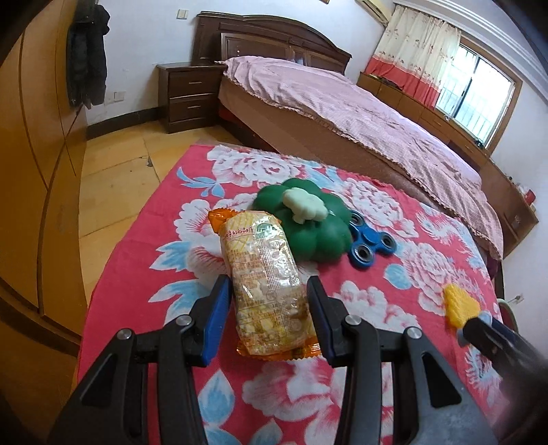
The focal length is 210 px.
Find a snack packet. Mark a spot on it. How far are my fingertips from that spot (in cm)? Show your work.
Where the fingertips would meet: pixel (271, 281), depth ≈ 13.1 cm
Snack packet: pixel (265, 281), depth ≈ 11.2 cm
Ahead = object depth - fingertip depth = 11.2 - 13.1 = -1.9 cm
Right of the fingertips ≈ -0.3 cm
Down from the fingertips ≈ -0.5 cm
Distance = √(ahead² + right² + down²) = √((-1.9)² + (-0.3)² + (-0.5)²) = 2.0 cm
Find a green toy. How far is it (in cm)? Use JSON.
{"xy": [308, 233], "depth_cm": 16.3}
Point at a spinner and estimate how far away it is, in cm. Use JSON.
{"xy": [368, 243], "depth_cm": 19.9}
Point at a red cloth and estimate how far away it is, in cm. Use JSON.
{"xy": [144, 274], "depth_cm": 13.5}
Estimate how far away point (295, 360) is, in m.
0.120
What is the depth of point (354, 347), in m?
0.063
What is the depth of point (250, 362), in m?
0.114
